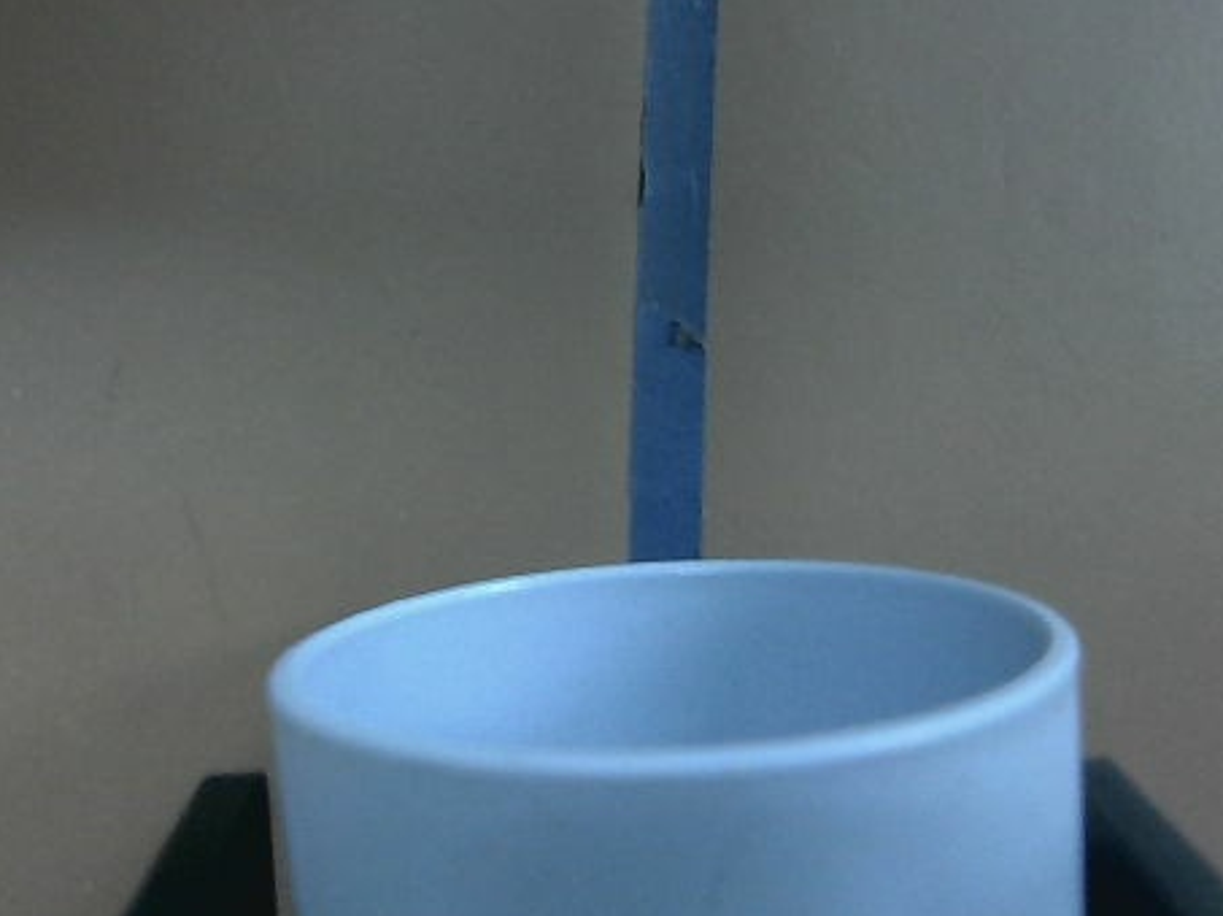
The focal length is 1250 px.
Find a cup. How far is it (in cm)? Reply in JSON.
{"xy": [678, 774], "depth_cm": 10.8}
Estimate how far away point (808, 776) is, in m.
0.113
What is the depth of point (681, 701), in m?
0.159
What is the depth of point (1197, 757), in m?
0.177
